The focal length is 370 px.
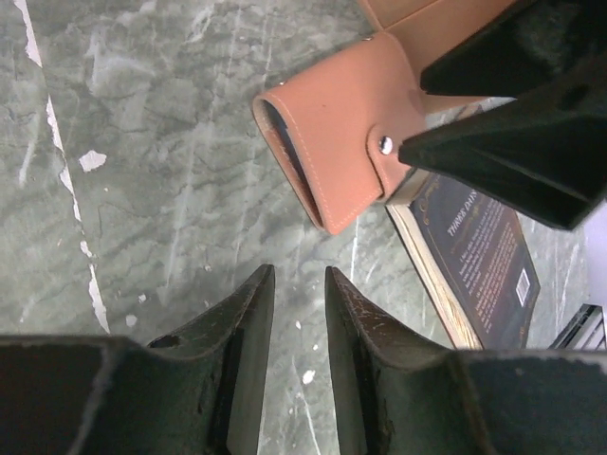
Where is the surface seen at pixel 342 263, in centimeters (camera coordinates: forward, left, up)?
(21.0, -2.3, -1.9)

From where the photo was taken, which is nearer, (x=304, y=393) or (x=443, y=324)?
(x=304, y=393)

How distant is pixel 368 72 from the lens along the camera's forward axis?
0.198m

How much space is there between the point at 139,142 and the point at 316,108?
7.9 cm

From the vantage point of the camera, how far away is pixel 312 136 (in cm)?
17.0

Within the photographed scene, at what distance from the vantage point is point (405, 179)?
0.248m

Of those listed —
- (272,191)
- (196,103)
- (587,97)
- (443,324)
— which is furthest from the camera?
(443,324)

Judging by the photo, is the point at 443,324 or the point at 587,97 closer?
the point at 587,97

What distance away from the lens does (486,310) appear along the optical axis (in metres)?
0.285

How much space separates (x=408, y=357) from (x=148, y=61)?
142 millimetres

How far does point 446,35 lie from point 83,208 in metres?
0.207

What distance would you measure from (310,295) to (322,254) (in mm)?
23

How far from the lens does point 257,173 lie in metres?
0.175

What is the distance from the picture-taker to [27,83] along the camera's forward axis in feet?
0.393

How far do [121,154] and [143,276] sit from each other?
0.152ft

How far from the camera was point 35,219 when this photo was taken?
0.395ft

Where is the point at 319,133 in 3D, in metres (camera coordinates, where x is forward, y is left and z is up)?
(0.172, -0.008, 0.045)

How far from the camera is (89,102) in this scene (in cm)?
13.1

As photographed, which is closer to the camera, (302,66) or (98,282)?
(98,282)

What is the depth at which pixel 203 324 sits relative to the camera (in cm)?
8.9

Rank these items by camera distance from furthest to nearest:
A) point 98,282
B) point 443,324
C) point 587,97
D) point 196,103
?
point 443,324, point 196,103, point 98,282, point 587,97

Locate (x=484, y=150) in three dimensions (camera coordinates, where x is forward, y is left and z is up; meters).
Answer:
(0.152, -0.075, 0.033)

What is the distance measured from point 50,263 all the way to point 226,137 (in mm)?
84
